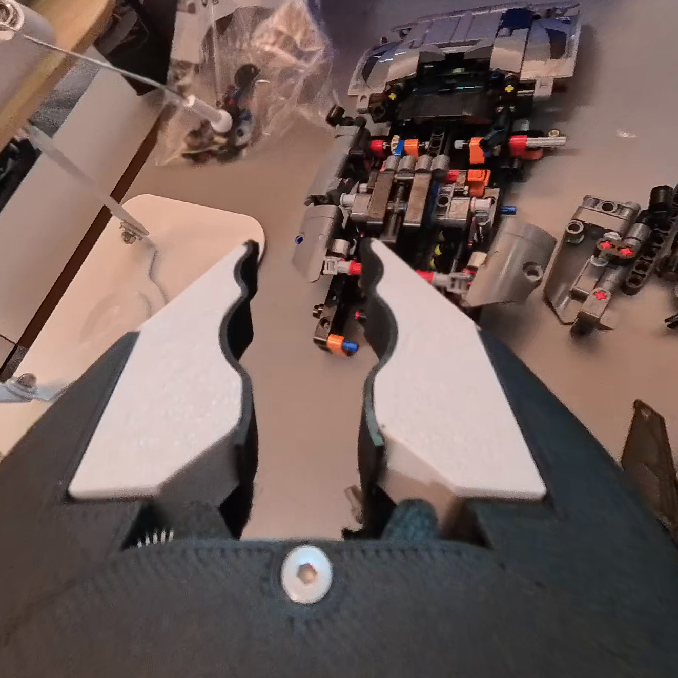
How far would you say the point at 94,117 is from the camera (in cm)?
41.1

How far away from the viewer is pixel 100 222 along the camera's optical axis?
0.351 m

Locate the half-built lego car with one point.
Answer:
(431, 179)

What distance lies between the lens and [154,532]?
0.217 feet

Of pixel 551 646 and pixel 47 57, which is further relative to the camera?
pixel 47 57

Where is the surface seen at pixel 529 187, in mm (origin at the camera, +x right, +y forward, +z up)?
(107, 236, 89)

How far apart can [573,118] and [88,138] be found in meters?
0.451

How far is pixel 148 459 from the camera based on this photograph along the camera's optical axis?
0.220 feet

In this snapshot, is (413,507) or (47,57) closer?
(413,507)

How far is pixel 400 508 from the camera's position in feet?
0.213

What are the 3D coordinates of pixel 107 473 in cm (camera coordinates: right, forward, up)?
(-3.7, 6.5, -2.0)

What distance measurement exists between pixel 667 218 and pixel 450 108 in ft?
0.381

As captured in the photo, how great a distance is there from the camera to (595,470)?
71mm

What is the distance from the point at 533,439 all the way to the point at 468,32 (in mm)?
252

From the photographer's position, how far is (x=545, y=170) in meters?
0.236

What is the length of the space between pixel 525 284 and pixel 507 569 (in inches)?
5.79

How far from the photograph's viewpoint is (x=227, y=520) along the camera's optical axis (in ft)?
0.753
